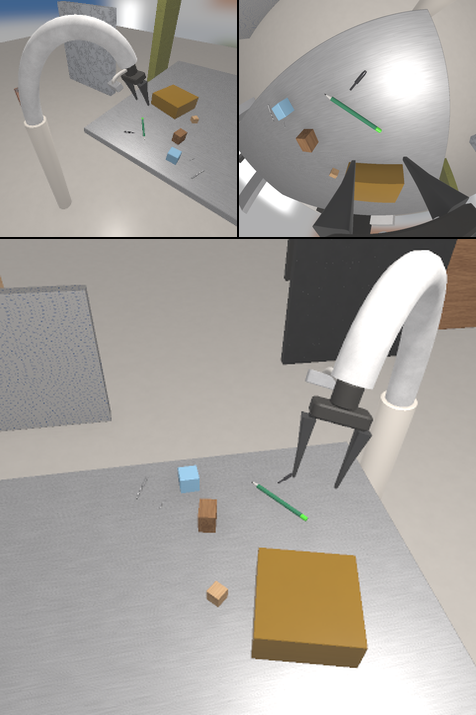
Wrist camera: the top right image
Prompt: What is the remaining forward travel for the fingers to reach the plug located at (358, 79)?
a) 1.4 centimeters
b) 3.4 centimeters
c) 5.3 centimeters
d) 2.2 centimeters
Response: c) 5.3 centimeters

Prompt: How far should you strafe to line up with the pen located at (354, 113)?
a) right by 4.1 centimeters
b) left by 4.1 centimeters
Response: b) left by 4.1 centimeters

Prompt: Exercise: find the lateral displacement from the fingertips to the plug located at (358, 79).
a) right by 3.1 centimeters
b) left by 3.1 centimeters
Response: b) left by 3.1 centimeters

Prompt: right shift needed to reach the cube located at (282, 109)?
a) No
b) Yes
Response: a) No

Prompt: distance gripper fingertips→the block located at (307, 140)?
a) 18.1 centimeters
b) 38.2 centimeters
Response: a) 18.1 centimeters

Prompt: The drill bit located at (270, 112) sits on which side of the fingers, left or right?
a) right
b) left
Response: b) left

